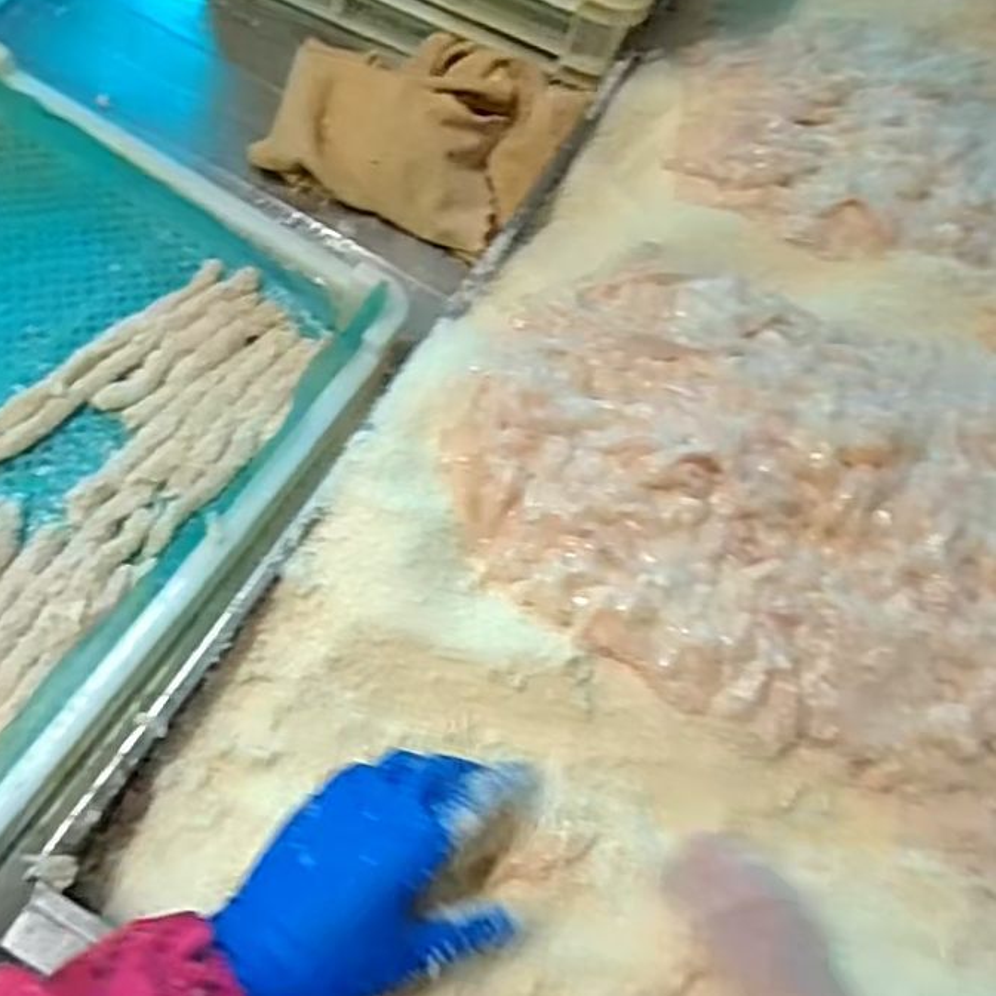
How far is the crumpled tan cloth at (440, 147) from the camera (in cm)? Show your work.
Edges: (290, 66), (541, 175)
True size ≈ 20.6 cm
Size in pixels = √((541 − 290)² + (175 − 66)²) = 274 px
Focal length ≈ 870 px
Depth = focal length × true size / size in pixels = 870 × 20.6 / 274 = 65.4 cm
